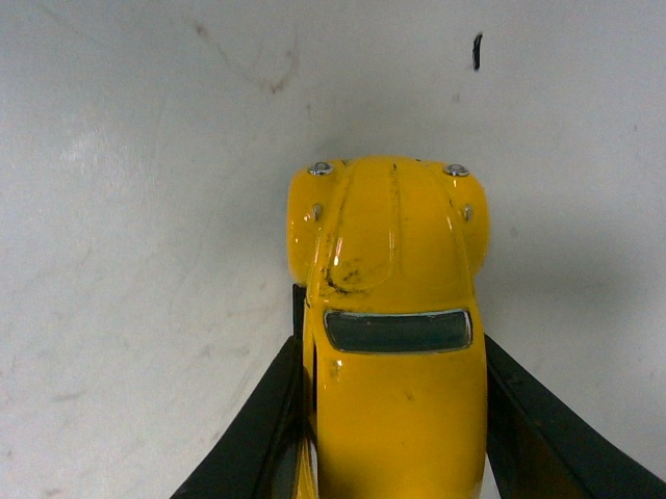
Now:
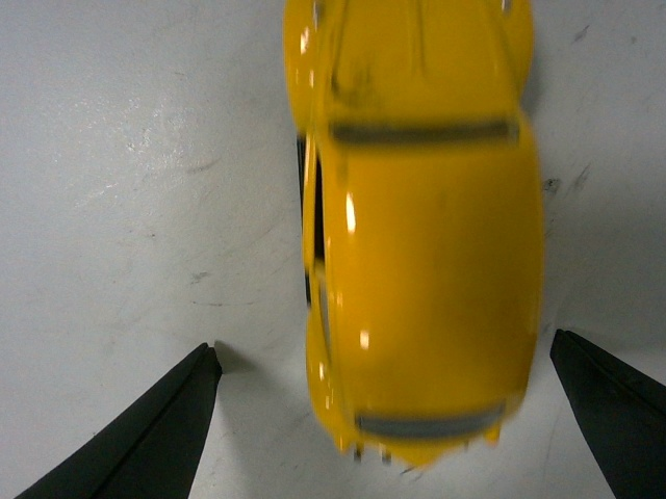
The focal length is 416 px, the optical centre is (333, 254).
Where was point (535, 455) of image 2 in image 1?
out of view
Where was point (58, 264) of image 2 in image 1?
out of view
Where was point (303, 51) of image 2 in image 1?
moved
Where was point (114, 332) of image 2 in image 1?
out of view
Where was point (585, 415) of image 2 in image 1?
on the gripper
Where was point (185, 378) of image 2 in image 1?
on the gripper
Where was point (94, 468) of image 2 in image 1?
on the gripper
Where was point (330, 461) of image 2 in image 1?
out of view
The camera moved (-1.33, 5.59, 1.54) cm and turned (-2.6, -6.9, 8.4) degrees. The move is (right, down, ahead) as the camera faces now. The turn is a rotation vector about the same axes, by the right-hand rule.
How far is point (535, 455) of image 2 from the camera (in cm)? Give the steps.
In image 1: out of view, so can't triangulate
Depth by eye ≈ 11.0 cm
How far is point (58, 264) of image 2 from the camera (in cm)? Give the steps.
In image 1: out of view, so can't triangulate
Depth by eye ≈ 9.7 cm
